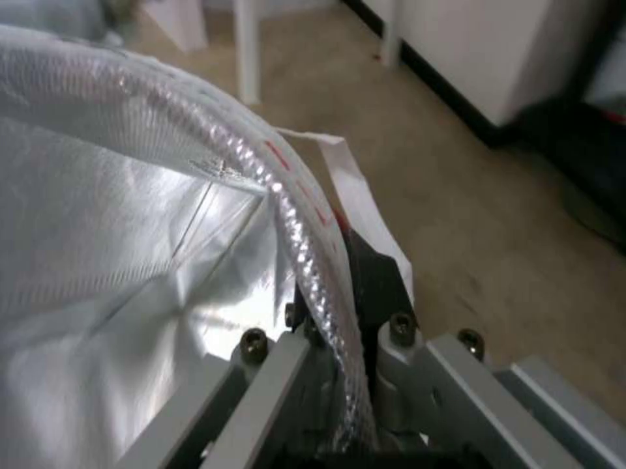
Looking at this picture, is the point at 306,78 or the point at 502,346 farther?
the point at 306,78

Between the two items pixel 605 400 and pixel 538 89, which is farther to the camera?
pixel 538 89

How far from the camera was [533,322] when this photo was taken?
0.649m

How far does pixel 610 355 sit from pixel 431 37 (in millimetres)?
814

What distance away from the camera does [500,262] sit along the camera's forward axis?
72.5cm

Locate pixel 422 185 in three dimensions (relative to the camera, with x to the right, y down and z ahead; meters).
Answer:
(0.291, -0.101, 0.847)

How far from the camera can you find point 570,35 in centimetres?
81.9

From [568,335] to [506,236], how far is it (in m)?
0.206

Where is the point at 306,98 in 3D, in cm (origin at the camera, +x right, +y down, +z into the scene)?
(-2.4, -34.1, 103.6)

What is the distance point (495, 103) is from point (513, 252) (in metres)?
0.349

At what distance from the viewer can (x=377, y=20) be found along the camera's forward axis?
1258 millimetres

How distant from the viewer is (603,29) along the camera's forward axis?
2.406 feet

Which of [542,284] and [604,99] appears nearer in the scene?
[542,284]

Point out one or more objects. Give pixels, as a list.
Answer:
- white strap handle (366, 195)

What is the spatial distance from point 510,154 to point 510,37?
251 mm

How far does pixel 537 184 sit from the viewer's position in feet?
2.850

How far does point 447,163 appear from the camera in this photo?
2.947 ft

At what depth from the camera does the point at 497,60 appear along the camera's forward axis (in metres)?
0.853
